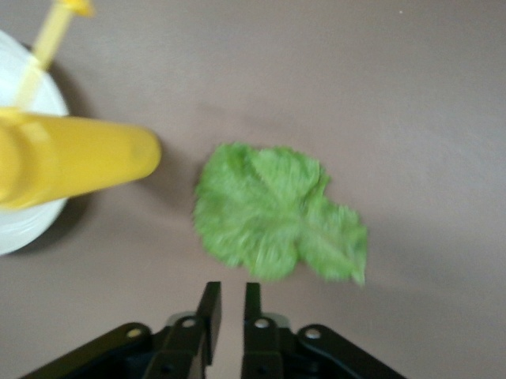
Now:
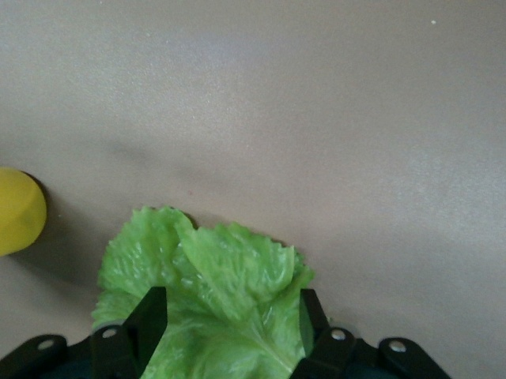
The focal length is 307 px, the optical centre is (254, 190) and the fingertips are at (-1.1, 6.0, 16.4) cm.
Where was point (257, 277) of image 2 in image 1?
[298, 177]
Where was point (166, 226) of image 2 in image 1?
[241, 151]
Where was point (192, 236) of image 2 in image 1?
[259, 155]
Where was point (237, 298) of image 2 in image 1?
[286, 191]
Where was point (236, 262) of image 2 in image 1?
[286, 168]
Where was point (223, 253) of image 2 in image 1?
[278, 162]
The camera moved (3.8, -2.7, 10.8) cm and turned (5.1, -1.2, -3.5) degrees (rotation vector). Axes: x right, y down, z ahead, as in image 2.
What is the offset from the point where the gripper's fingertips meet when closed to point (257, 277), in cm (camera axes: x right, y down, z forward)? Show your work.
Same point in image 1: (298, 177)
Lens distortion: small
Corrected for the turn = (298, 177) rotated by (-5.1, 1.2, 3.5) degrees = (304, 207)
Disparity in y = 207 - 277 = -70 px
Pixels from centre = 207 - 190 = 17 px
Depth = (focal length × move down - pixels from centre × move ahead) / disparity = (307 × (-2.7) - 17 × 10.8) / (-70) = (-828.9 - 183.6) / (-70) = -1012.5 / (-70) = 14.5 cm
Right of the camera = (x - centre x) × depth / focal length = (257 - 254) × 14.5 / 307 = 0.1 cm
Down from the camera = (y - centre y) × depth / focal length = (277 - 190) × 14.5 / 307 = 4.1 cm
From the fingertips = (right, down, depth) - fingertips = (0.1, 4.1, 14.5) - (-1.1, 6.0, 16.4) = (1.2, -1.9, -1.9) cm
Is that point where the fingertips would close? no
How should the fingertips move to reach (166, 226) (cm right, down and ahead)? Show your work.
Same point in image 1: (241, 151)
Lens distortion: small
Corrected for the turn = (241, 151) rotated by (-5.1, 1.2, 3.5) degrees = (249, 178)
Disparity in x = 249 - 166 = 83 px
Pixels from centre = 249 - 254 = -5 px
Depth = (focal length × move right - pixels from centre × move ahead) / disparity = (307 × 3.8 - (-5) × 10.8) / 83 = (1166.6 - (-54)) / 83 = 1220.6 / 83 = 14.7 cm
Right of the camera = (x - centre x) × depth / focal length = (166 - 254) × 14.7 / 307 = -4.2 cm
Down from the camera = (y - centre y) × depth / focal length = (226 - 190) × 14.7 / 307 = 1.7 cm
From the fingertips = (right, down, depth) - fingertips = (-4.2, 1.7, 14.7) - (-1.1, 6.0, 16.4) = (-3.1, -4.3, -1.7) cm
Is that point where the fingertips would close? no
